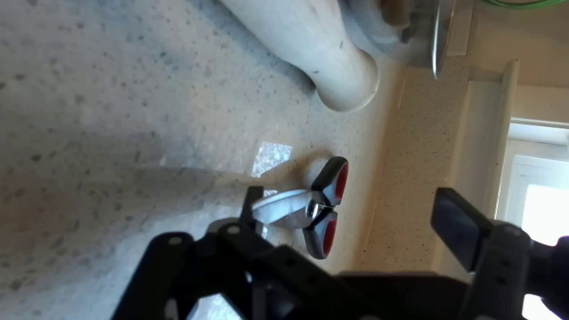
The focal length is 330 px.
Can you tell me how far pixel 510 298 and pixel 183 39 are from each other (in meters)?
0.129

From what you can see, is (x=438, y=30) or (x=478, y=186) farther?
(x=478, y=186)

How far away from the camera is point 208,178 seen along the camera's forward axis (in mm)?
150

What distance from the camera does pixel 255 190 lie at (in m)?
0.148

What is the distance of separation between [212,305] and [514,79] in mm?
554

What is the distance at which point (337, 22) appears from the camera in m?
0.152

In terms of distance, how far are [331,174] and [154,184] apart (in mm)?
161

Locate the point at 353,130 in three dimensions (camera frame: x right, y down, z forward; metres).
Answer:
(0.072, -0.033, 0.350)

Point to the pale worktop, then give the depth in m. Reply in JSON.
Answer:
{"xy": [111, 111], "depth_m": 0.103}

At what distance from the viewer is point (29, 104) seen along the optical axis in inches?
3.25

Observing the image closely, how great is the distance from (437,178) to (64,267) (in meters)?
0.524

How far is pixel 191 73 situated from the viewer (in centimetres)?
12.9

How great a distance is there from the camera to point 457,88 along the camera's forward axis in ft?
1.831

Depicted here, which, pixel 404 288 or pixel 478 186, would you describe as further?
pixel 478 186

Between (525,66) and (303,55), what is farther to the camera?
(525,66)

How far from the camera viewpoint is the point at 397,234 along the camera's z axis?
514mm

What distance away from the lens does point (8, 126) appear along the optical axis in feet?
0.260

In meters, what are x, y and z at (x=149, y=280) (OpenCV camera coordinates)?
(-0.038, 0.033, 0.089)
